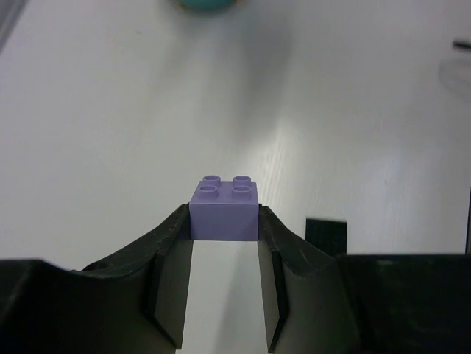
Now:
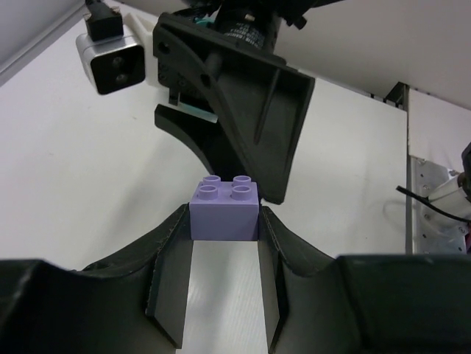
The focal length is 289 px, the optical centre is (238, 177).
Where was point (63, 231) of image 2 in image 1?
[94, 159]
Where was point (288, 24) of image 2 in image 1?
moved
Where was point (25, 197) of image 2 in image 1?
[57, 134]
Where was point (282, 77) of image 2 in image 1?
moved
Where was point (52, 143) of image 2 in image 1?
[68, 78]
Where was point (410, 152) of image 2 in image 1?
out of view
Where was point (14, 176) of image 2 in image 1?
[44, 116]
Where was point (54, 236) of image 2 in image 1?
[87, 164]
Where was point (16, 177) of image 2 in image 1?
[46, 117]
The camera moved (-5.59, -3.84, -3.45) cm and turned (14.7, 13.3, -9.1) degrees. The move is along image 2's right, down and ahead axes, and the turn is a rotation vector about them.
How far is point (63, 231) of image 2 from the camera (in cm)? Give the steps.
Match in image 1: (94, 159)
Lens distortion: small
With the camera's turn undone = (94, 159) rotated by (-14.7, -13.3, 9.1) degrees = (-5, 204)
Disparity in x = -5 - 63 = -68 px
Pixels from centre = -5 - 238 = -243 px
Depth = (focal length × move right - pixels from centre × move ahead) / disparity = (289 × (-5.59) - (-243) × (-3.45)) / (-68) = (-1615.51 - 838.35) / (-68) = -2453.86 / (-68) = 36.1 cm
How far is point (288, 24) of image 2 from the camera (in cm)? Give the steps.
Match in image 1: it moved, so can't triangulate
Depth ≈ 22.7 cm
